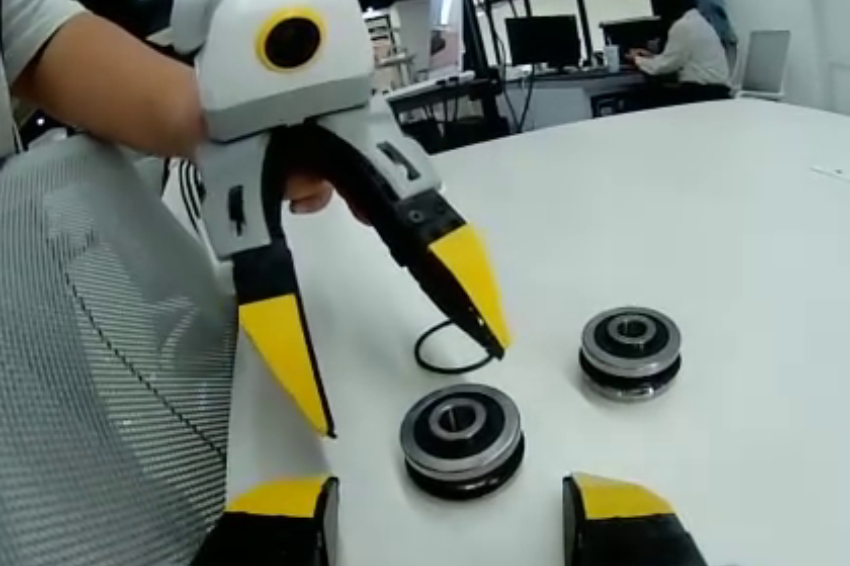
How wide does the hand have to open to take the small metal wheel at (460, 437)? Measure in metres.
0.041 metres
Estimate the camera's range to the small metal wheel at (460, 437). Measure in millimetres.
133 millimetres
